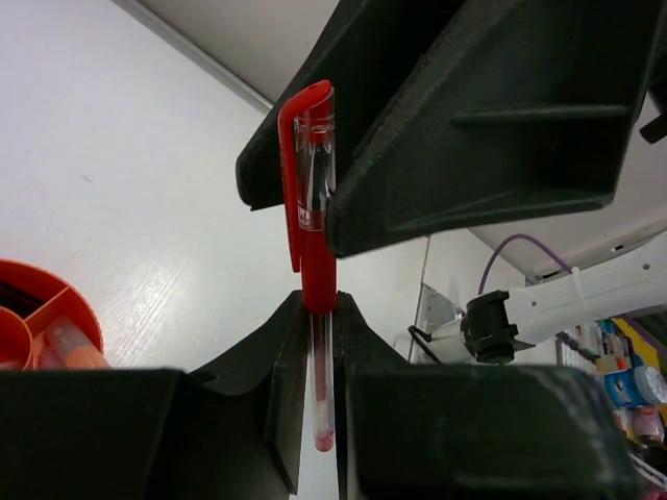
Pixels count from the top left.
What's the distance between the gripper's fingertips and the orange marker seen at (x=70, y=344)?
Approx. 26.0 centimeters

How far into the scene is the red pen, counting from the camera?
Approx. 9.2 centimeters

